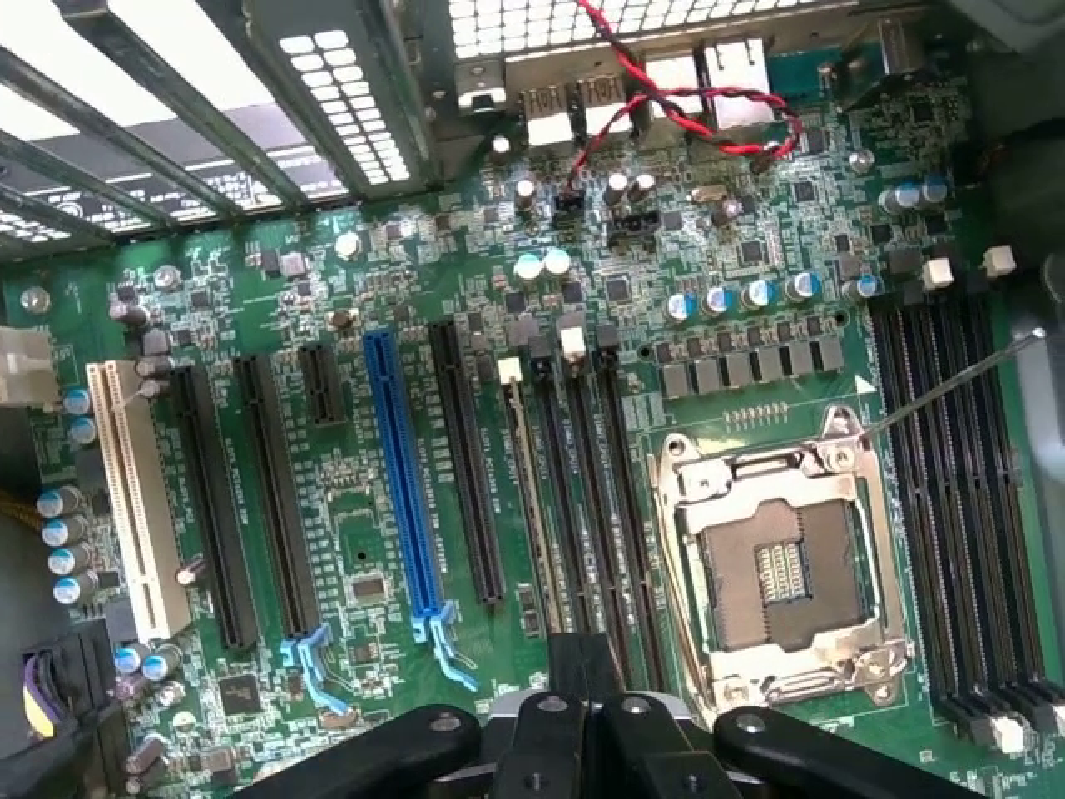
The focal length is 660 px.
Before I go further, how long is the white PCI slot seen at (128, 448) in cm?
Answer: roughly 8.5cm
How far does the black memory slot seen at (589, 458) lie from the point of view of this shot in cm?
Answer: roughly 21.3cm
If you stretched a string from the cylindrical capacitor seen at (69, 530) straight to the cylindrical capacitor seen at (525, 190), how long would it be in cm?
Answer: roughly 17.7cm
